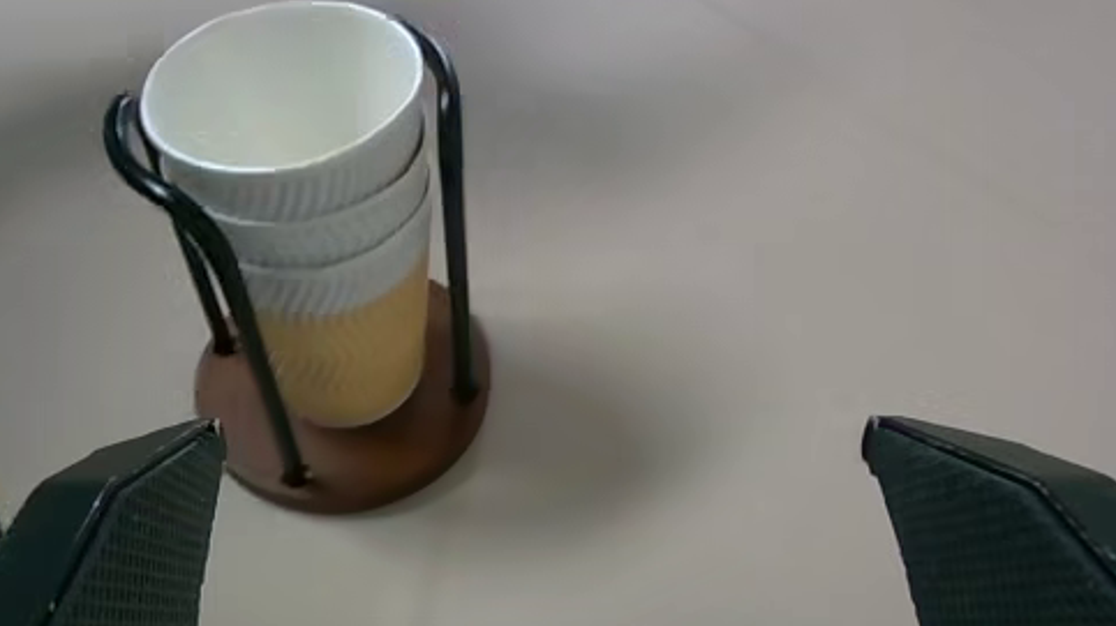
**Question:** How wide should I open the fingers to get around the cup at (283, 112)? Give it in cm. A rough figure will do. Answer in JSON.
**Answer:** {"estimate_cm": 7}

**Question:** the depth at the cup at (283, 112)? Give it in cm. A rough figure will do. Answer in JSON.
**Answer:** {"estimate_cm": 25}

